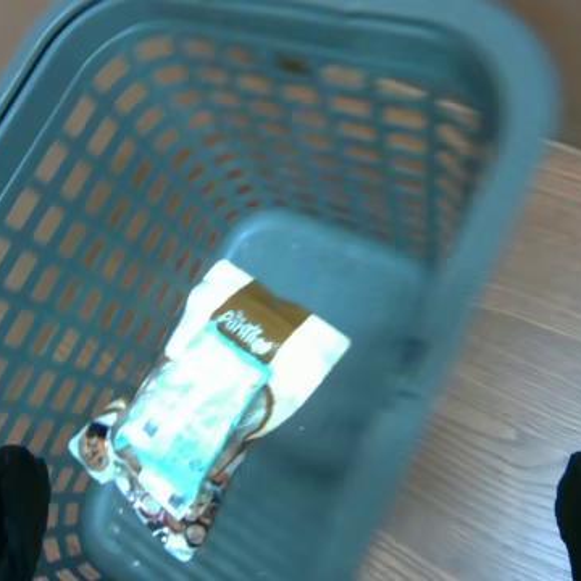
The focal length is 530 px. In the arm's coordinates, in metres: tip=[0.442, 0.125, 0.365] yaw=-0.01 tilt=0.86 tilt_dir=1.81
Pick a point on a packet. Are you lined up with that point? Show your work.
Packet: pixel (254, 349)
Spot straight below the gripper: (364, 485)
Gap right in the picture ≈ -0.125 m
Gap up in the picture ≈ 0.115 m
Picture right, in the arm's axes = (cos(yaw), sin(yaw)) = (cos(-0.01), sin(-0.01)) = (1.000, -0.010)
Picture up, in the arm's axes = (-sin(yaw), cos(yaw)) = (0.010, 1.000)
Move = gap right × picture right + gap up × picture up = -0.125 × (1.000, -0.010) + 0.115 × (0.010, 1.000) = (-0.124, 0.116) m
Target = tip + move = (0.442, 0.125) + (-0.124, 0.116) = (0.318, 0.241) m
Distance to move = √((-0.124)² + 0.116²) = 0.170 m
Lined up (within 0.02 m)? 0.170 ≥ 0.02, so no
